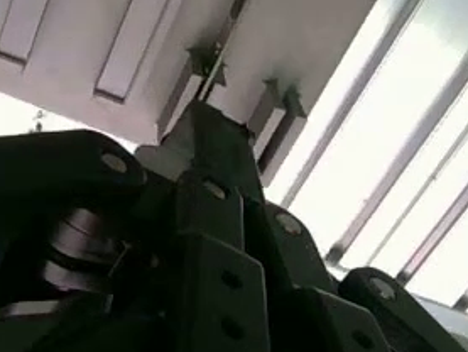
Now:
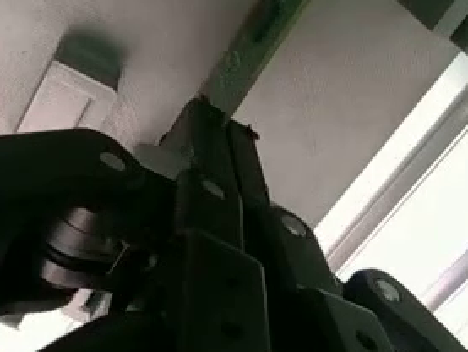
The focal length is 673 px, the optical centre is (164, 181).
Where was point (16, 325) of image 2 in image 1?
hidden
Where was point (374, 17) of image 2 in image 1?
out of view
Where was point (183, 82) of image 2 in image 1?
out of view
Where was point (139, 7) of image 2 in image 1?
out of view
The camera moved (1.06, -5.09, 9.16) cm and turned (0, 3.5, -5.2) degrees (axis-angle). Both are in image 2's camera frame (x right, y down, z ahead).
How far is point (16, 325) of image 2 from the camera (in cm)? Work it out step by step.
Same point in image 1: hidden, so can't triangulate
Depth by eye ≈ 22.8 cm
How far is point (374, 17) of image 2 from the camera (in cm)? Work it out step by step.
Same point in image 1: out of view, so can't triangulate
Depth by eye ≈ 16.4 cm
